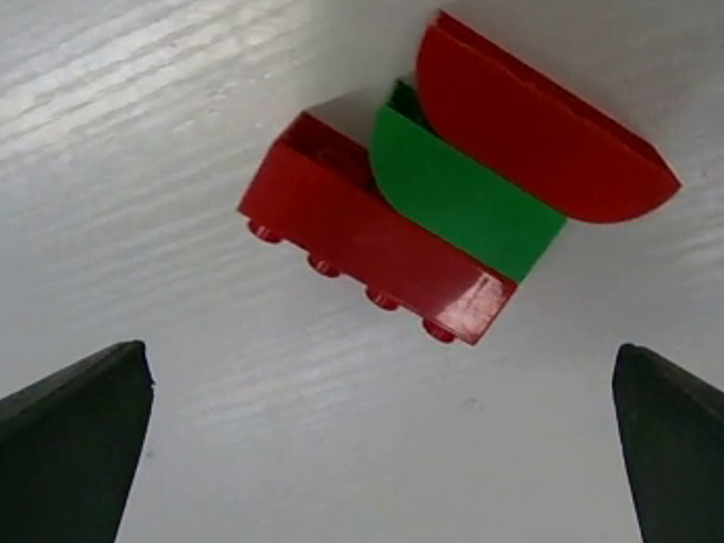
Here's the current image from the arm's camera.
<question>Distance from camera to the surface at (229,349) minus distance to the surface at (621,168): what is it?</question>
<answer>6.3 cm</answer>
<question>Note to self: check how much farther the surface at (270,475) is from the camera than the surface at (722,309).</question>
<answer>4.0 cm</answer>
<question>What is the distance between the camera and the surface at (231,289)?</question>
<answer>22.9 cm</answer>
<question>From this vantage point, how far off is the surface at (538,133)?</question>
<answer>17.4 cm</answer>
